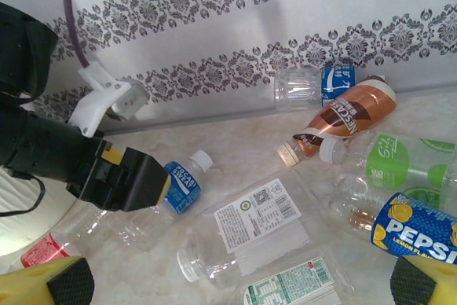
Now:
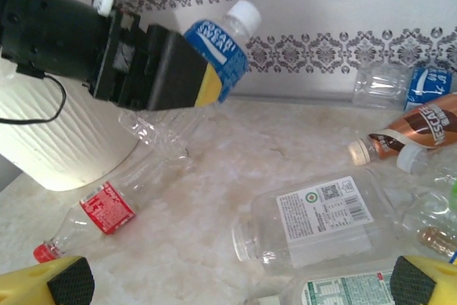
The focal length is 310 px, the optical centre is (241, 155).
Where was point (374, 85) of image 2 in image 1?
[291, 90]
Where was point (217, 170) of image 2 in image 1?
hidden
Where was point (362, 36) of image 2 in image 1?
[272, 48]
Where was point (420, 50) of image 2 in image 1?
[324, 52]
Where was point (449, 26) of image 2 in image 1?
[341, 27]
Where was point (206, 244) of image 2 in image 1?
[159, 273]
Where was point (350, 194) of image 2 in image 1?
[279, 195]
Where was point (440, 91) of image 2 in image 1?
[347, 85]
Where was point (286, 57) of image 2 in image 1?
[211, 78]
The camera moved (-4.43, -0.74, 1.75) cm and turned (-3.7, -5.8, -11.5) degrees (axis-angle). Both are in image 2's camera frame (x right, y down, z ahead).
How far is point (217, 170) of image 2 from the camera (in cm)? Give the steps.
Same point in image 1: hidden, so can't triangulate
Depth by eye ≈ 47.4 cm
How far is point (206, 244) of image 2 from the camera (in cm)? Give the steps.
Same point in image 1: (159, 273)
Lens distortion: small
With the camera's turn undone = (159, 273) rotated by (3.7, 5.8, 11.5) degrees = (174, 234)
Disparity in x = 174 - 206 = -32 px
Pixels from centre = 174 - 241 = -67 px
Depth = (focal length × move right - pixels from centre × move ahead) / disparity = (310 × (-4.43) - (-67) × 1.75) / (-32) = (-1373.3 - (-117.25)) / (-32) = -1256.05 / (-32) = 39.3 cm
